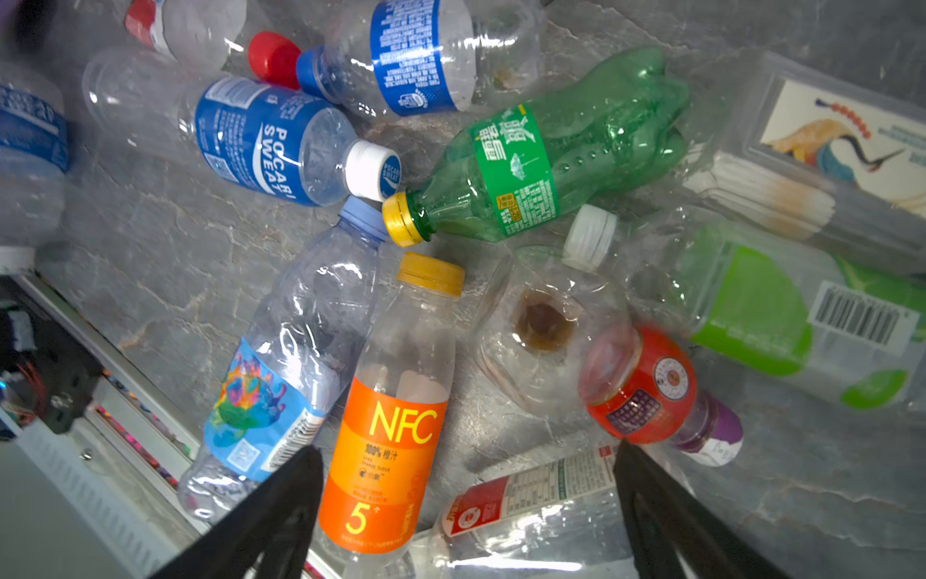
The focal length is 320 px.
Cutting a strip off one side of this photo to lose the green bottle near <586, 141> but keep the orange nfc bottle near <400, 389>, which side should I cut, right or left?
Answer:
Right
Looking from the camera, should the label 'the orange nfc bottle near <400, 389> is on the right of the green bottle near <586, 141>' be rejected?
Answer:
Yes
